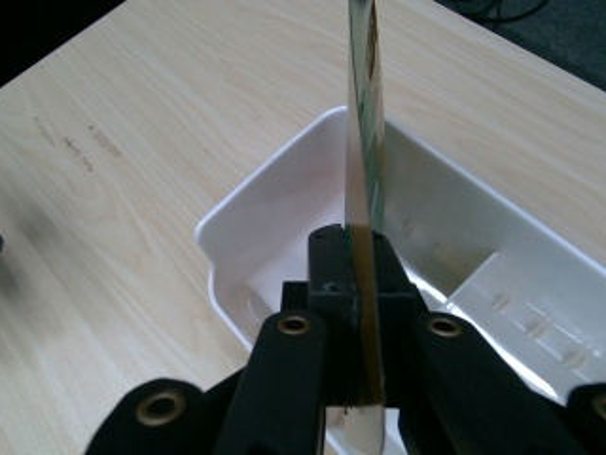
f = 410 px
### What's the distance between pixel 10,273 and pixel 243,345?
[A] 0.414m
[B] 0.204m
[B]

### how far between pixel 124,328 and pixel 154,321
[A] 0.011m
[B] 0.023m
[B]

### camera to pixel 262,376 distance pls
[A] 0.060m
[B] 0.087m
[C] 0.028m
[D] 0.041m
[A]

